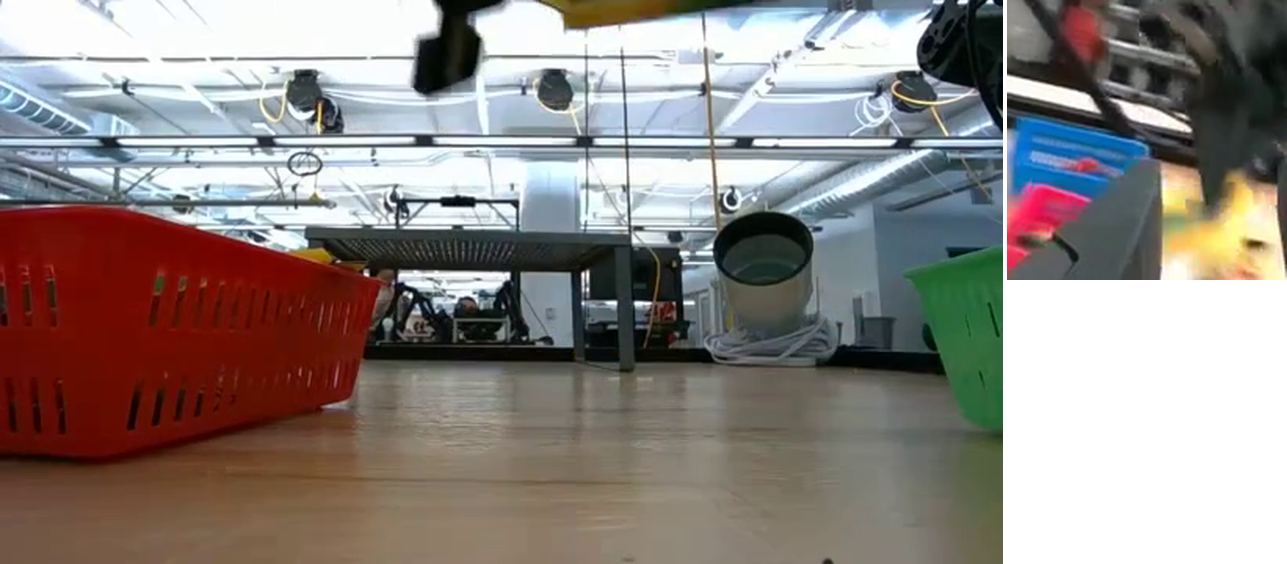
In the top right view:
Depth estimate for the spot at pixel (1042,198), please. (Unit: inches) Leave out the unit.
25.2
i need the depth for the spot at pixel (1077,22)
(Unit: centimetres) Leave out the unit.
279.8
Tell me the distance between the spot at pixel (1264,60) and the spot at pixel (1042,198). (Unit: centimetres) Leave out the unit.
32.5
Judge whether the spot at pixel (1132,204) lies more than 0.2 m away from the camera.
no
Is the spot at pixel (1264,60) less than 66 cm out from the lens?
yes
